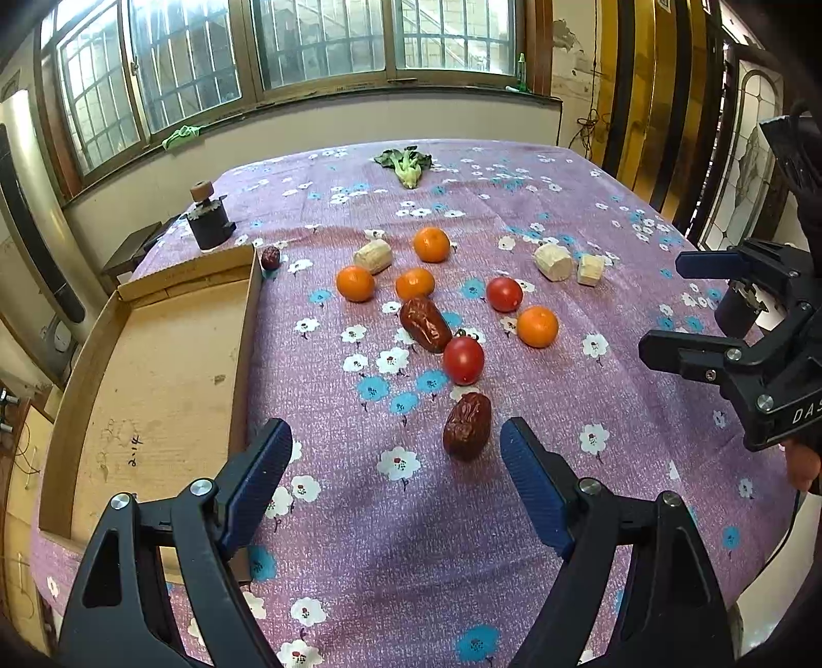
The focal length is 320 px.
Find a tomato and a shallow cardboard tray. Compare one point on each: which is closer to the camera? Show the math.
Tomato: at (464, 359), depth ≈ 20.4 cm
Shallow cardboard tray: at (170, 359), depth ≈ 24.1 cm
Comparison: 20.4 < 24.1
Closer: tomato
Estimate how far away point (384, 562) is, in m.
0.140
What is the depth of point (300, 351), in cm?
24.7
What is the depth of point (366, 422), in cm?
20.3
